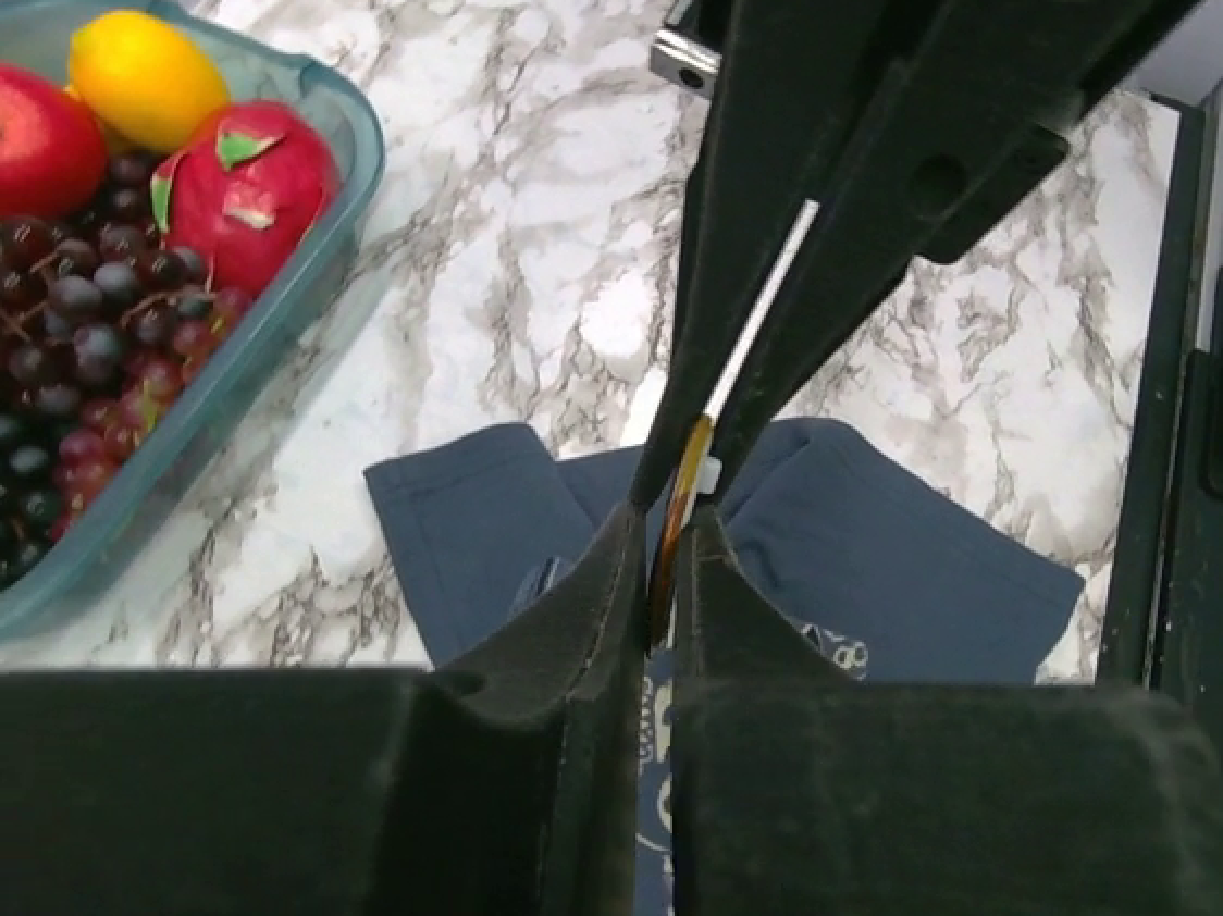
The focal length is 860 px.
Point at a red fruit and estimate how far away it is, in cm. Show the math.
Location: (51, 135)
Opposite edges: (53, 85), (53, 216)
Size in the image = 216 - 85 = 131 px
Physical size: about 6.5 cm
Distance from the camera = focal length * physical size / size in the image = 860 * 6.5 / 131 = 42.7 cm
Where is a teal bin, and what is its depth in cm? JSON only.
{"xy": [40, 20], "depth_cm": 47.3}
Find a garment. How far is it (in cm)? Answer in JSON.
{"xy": [906, 590], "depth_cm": 47.5}
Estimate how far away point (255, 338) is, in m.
0.404
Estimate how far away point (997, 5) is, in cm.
10.2
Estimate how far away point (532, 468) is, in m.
0.468
